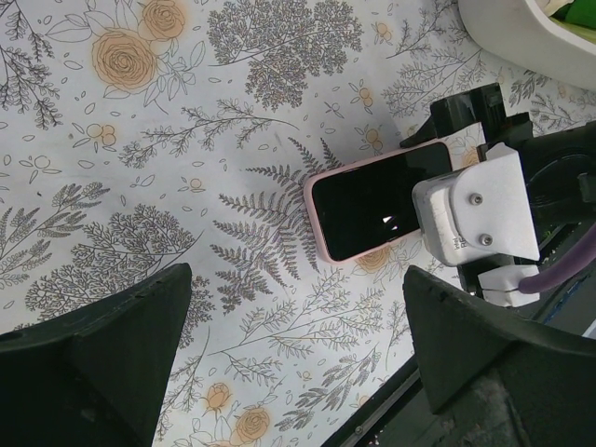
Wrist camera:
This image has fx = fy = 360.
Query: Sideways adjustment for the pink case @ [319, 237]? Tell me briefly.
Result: 0.7 inches to the right, approximately.
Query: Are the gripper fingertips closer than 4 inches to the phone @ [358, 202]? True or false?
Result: false
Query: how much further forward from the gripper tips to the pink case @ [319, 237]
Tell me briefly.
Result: Roughly 4.0 inches ahead of the tips.
